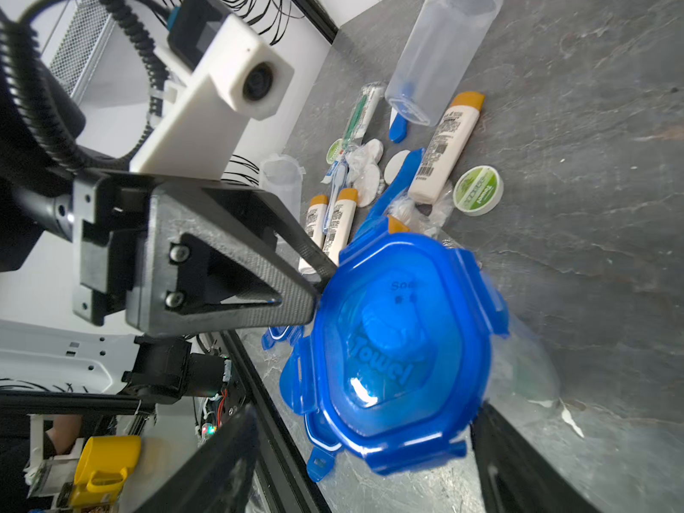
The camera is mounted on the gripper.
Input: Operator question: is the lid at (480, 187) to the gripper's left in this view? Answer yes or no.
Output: No
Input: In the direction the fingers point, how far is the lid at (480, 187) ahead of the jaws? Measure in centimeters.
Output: Still 20.7 centimeters.
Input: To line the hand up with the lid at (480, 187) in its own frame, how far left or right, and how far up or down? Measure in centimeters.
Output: It's 10.6 centimeters to the right and 2.0 centimeters up.
